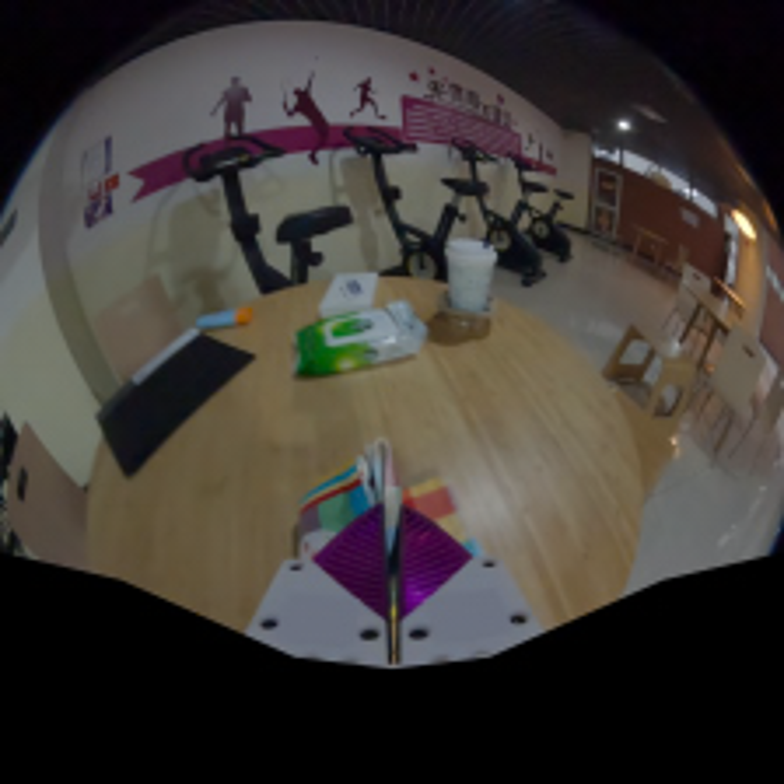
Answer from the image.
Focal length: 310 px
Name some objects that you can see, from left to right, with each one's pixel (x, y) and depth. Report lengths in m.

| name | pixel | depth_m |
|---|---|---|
| black folder | [141, 418] | 0.388 |
| black exercise bike | [246, 152] | 1.054 |
| green wet wipes package | [341, 344] | 0.459 |
| white box | [348, 292] | 0.627 |
| black exercise bike | [421, 253] | 1.953 |
| white plastic cup | [470, 264] | 0.466 |
| black exercise bike | [516, 253] | 2.681 |
| black exercise bike | [544, 229] | 3.286 |

